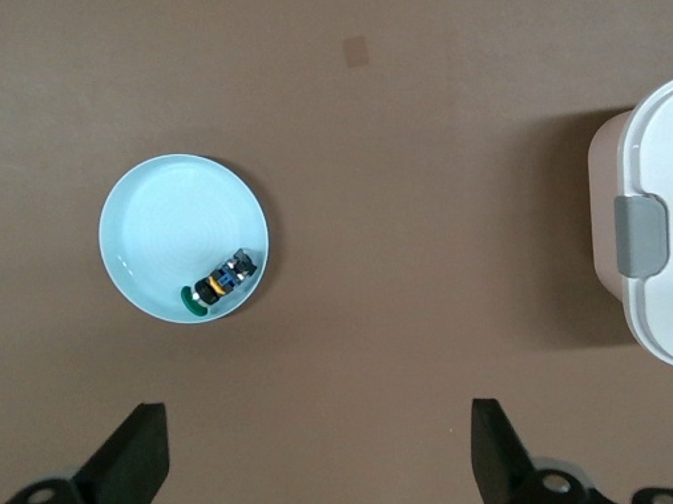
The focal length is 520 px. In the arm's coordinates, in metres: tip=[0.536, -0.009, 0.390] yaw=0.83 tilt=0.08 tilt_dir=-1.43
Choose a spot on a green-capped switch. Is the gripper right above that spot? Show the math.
Green-capped switch: at (221, 282)
Where the gripper would land: (364, 220)
Offset right in the picture ≈ -0.148 m
Offset up in the picture ≈ -0.058 m
Picture right, in the arm's axes = (cos(yaw), sin(yaw)) = (cos(0.83), sin(0.83)) = (0.675, 0.738)
Picture up, in the arm's axes = (-sin(yaw), cos(yaw)) = (-0.738, 0.675)
Move = offset right * picture right + offset up * picture up = -0.148 * (0.675, 0.738) + (-0.058) * (-0.738, 0.675) = (-0.057, -0.148) m
Target = tip + move = (0.536, -0.009) + (-0.057, -0.148) = (0.479, -0.157) m
Distance to move = sqrt((-0.057)^2 + (-0.148)^2) = 0.159 m
Lined up (within 0.02 m)? 0.159 >= 0.02, so no
